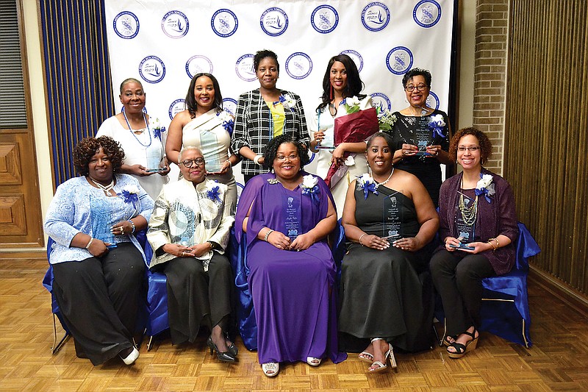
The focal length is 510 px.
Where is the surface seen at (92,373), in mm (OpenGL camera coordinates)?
(-1178, -1038, -2973)

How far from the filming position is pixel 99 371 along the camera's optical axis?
299 centimetres

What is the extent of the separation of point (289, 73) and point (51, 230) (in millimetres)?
2783

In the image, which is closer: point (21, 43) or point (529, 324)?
point (529, 324)

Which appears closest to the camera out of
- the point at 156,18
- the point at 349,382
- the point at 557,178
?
the point at 349,382

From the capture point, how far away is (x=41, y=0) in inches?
203

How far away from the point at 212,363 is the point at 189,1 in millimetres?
3518

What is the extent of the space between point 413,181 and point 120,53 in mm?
3306

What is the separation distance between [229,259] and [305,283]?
2.12 ft

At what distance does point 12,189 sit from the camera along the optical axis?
5555 millimetres

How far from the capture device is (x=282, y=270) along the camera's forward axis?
118 inches

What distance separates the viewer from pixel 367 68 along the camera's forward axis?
4980 mm

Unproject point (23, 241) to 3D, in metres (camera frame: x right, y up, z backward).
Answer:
(-3.00, -0.51, -5.64)

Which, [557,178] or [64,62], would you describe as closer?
[557,178]

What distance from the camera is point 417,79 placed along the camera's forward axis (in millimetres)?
3604

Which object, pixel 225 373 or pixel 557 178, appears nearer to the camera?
pixel 225 373

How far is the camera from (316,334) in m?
3.02

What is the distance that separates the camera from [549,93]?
420 cm

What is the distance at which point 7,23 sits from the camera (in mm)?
5332

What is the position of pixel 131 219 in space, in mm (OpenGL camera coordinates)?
(-1076, -156, -3367)

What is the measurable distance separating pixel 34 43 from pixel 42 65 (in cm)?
27

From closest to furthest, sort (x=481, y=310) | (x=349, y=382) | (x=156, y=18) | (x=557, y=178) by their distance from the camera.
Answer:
(x=349, y=382) < (x=481, y=310) < (x=557, y=178) < (x=156, y=18)

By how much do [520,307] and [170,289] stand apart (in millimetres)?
2141
